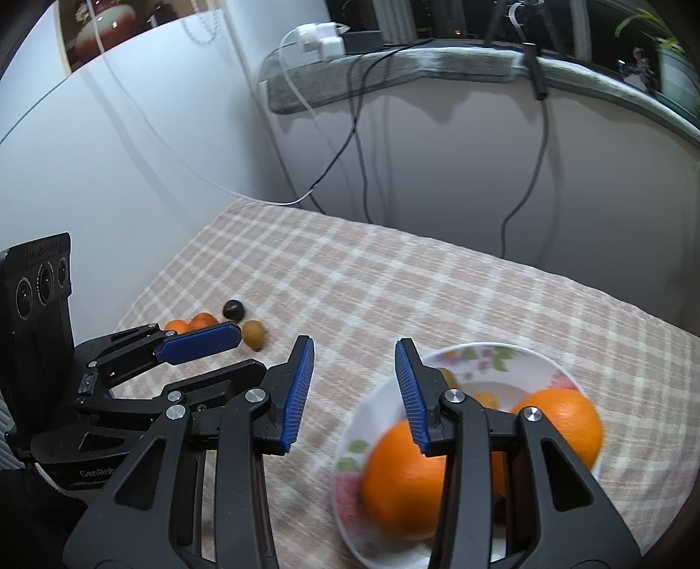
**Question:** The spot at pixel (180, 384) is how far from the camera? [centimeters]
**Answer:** 10.0 centimeters

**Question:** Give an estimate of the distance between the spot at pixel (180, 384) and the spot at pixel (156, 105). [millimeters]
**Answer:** 437 millimeters

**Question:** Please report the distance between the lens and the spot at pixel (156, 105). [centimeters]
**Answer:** 27.9 centimeters

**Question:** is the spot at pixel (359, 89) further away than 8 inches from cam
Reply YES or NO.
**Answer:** YES

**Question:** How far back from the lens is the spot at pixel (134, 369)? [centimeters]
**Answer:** 12.1 centimeters

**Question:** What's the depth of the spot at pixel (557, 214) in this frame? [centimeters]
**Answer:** 29.6 centimeters

